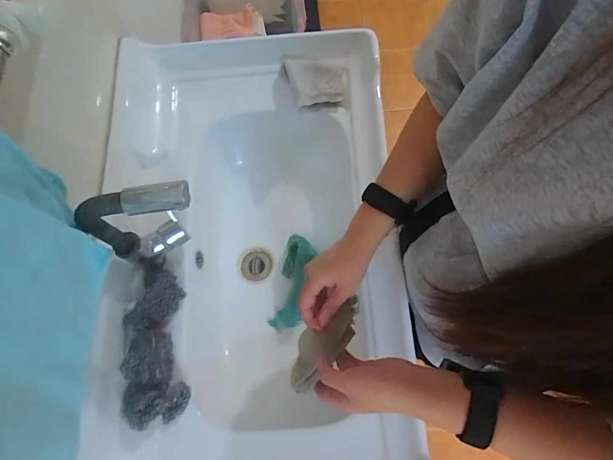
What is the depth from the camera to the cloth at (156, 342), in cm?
55.2
